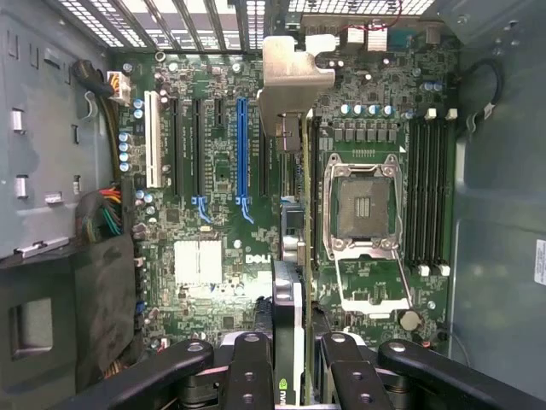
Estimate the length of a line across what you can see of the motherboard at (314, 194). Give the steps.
True span ≈ 30.5 cm
Opposite edges: (135, 205), (451, 187)
Span in pixels = √((451 − 135)² + (205 − 187)²) = 317 px
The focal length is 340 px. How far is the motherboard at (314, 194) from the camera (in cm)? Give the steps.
Depth = focal length × true span / span in pixels = 340 × 30.5 / 317 = 32.7 cm
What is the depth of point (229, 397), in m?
0.073
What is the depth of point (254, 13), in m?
0.233
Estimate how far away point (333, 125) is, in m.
0.319
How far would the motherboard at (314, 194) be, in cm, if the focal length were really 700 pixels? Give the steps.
Depth = focal length × true span / span in pixels = 700 × 30.5 / 317 = 67.4 cm
